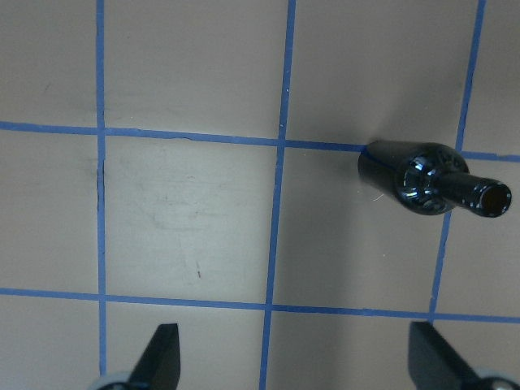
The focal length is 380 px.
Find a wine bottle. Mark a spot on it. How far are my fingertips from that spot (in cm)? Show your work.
Where the fingertips would meet: pixel (291, 331), depth ≈ 16.0 cm
Wine bottle: pixel (426, 175), depth ≈ 34.6 cm
Forward = object depth − fingertip depth = 34.6 − 16.0 = 18.6 cm
Right of the fingertips ≈ 13.8 cm
Down from the fingertips ≈ -7.6 cm
Straight-line distance = √(forward² + right² + down²) = √(18.6² + 13.8² + (-7.6)²) = 24.4 cm
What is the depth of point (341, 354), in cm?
56.4
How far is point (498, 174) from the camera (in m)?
0.520
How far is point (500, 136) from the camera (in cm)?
51.0
